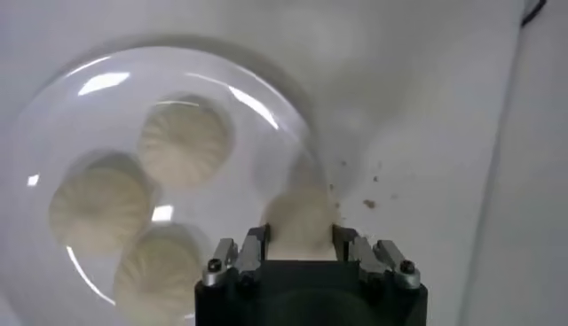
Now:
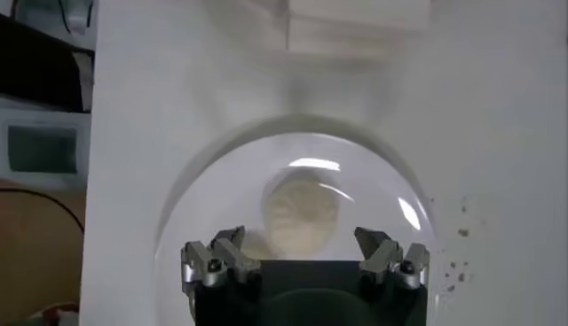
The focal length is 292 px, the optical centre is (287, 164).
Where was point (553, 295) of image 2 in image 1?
[449, 283]
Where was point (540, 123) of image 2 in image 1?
[476, 104]
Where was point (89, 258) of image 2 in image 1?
out of view
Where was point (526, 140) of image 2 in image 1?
[457, 119]
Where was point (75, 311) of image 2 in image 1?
out of view
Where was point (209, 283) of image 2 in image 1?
on the gripper
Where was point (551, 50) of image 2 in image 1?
[502, 29]
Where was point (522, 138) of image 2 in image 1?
[453, 116]
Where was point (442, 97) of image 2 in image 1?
[375, 53]
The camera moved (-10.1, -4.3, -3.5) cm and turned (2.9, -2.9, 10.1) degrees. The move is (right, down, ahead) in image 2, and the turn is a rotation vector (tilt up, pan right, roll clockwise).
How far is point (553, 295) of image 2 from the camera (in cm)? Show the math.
In image 1: (449, 283)
Lens distortion: small
Corrected for the turn = (449, 283) rotated by (-2.9, 2.9, -10.1) degrees = (493, 271)
Disparity in x = 493 − 553 = -60 px
Pixels from centre = 493 − 287 = 206 px
Depth = (focal length × move right − pixels from centre × move ahead) ÷ disparity = (292 × (-10.1) − 206 × (-3.5)) ÷ (-60) = (-2949.2 − (-721)) ÷ (-60) = -2228.2 ÷ (-60) = 37.1 cm
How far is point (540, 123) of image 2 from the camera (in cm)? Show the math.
In image 1: (476, 104)
Lens distortion: small
Corrected for the turn = (476, 104) rotated by (-2.9, 2.9, -10.1) degrees = (482, 83)
Disparity in x = 482 − 540 = -58 px
Pixels from centre = 482 − 287 = 195 px
Depth = (focal length × move right − pixels from centre × move ahead) ÷ disparity = (292 × (-10.1) − 195 × (-3.5)) ÷ (-58) = (-2949.2 − (-682.5)) ÷ (-58) = -2266.7 ÷ (-58) = 39.1 cm
